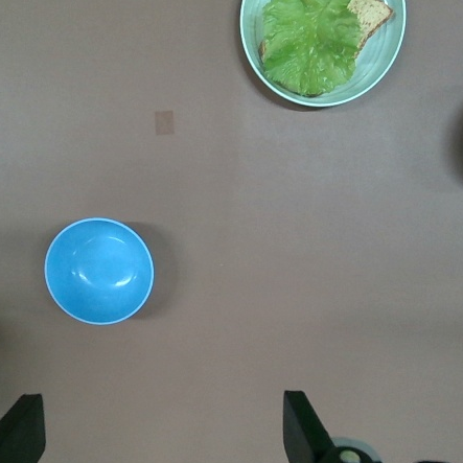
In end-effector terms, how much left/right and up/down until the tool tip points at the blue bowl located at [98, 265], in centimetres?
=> left 11.5 cm, up 0.3 cm
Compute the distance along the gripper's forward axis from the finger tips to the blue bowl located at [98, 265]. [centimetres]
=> 38.2 cm
